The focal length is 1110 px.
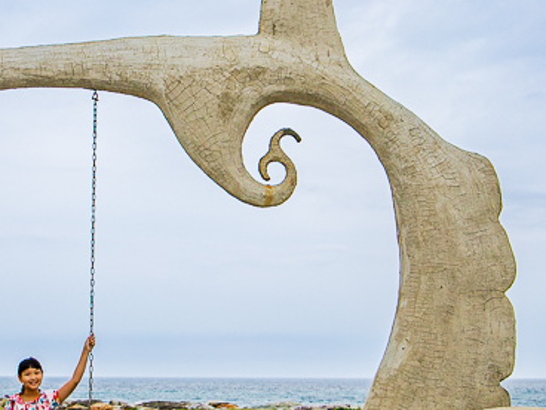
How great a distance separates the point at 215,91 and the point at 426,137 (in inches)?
62.5

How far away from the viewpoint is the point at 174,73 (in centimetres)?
805

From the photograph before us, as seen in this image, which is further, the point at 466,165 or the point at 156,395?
the point at 156,395

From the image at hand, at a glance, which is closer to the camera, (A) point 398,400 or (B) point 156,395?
(A) point 398,400

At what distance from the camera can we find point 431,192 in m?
8.16

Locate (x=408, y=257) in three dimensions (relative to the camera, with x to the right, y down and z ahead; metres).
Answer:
(0.98, 0.38, 8.23)

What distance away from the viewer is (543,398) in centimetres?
7120

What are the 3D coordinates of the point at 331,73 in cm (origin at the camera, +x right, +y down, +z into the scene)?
(43, -97, 828)

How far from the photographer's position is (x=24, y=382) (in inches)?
302

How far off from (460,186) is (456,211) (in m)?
0.20

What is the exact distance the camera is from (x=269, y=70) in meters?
8.15

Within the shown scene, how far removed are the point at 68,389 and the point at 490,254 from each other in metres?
3.15

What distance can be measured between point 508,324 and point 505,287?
265 millimetres

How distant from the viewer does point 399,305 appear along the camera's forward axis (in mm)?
8254

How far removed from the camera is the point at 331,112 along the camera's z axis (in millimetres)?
8335

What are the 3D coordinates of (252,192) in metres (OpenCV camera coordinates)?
(-0.15, -0.09, 8.09)

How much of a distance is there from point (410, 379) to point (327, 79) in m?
2.25

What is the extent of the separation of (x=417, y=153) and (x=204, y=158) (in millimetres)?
1555

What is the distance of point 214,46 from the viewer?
8194 millimetres

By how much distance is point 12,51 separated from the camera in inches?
315
